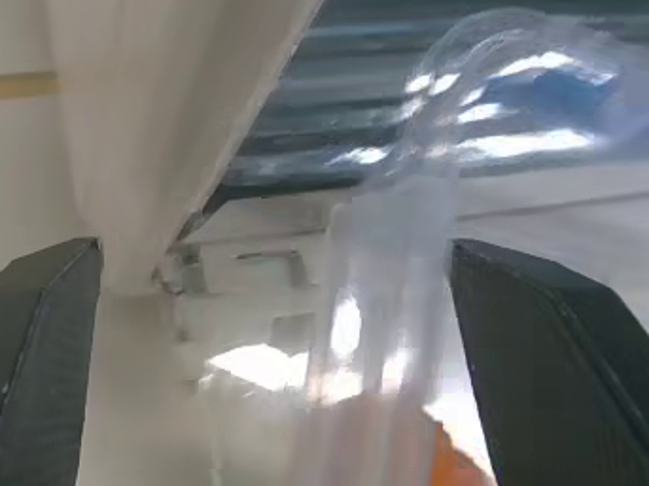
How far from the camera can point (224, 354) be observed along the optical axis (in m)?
0.189

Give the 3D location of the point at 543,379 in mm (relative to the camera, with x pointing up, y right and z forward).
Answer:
(-14, 22, 80)

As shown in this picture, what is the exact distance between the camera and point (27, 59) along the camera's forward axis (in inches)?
8.27

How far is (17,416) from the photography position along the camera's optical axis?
2.55 inches

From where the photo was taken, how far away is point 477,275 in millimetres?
99

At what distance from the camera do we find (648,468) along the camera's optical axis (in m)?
0.066

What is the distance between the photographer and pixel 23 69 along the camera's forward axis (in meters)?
0.209

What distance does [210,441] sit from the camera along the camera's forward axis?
0.603 ft

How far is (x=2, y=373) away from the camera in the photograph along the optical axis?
65 millimetres

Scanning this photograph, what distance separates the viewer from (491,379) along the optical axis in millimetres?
94
